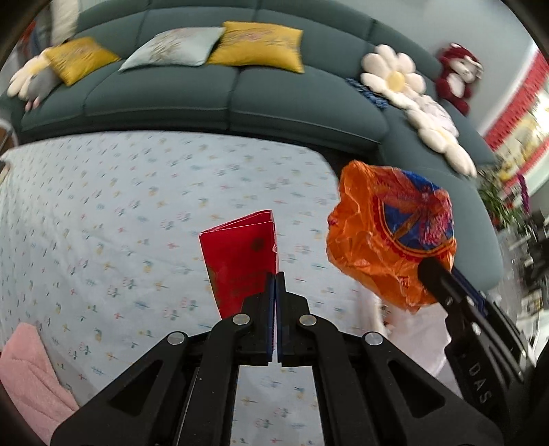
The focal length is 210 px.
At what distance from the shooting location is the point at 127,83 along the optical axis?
566mm

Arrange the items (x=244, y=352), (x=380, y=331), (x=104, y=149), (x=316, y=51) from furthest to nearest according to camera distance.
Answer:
(x=316, y=51), (x=104, y=149), (x=380, y=331), (x=244, y=352)

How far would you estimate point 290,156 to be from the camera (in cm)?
43.3

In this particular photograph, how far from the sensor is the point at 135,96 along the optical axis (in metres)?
0.58

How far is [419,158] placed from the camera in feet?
2.25

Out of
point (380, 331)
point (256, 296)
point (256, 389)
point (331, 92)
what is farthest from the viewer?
point (331, 92)

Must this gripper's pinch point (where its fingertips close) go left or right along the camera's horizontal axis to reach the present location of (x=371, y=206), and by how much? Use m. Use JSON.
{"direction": "right", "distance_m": 0.060}

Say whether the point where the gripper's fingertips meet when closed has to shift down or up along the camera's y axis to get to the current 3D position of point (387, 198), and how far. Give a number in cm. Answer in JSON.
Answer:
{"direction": "up", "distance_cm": 5.0}

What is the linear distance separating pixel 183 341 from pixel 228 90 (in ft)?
2.72

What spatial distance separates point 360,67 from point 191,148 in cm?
120.9

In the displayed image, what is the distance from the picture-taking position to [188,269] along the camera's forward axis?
0.27 m

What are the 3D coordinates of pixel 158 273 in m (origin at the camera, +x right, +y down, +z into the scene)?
(-0.164, 0.071, 0.257)

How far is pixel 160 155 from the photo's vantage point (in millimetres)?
360

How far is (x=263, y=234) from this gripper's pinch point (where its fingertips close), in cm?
2.9

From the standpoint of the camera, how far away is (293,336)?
0.238 feet

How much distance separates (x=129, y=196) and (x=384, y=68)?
1.42 m

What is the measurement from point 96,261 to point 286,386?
33.0cm

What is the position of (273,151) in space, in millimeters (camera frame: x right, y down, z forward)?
(-4, -152, 430)

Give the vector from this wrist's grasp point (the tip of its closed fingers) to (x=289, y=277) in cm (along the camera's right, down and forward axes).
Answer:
(2.1, 4.5, 17.1)

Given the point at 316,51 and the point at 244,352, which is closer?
the point at 244,352

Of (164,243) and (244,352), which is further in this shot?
(164,243)

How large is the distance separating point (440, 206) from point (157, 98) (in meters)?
0.89

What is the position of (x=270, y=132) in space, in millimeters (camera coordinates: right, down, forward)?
(-18, -369, 813)

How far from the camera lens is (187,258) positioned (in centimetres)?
28.0

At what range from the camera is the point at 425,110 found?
0.97m

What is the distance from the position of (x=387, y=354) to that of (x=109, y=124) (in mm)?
1061

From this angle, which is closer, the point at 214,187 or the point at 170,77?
the point at 214,187
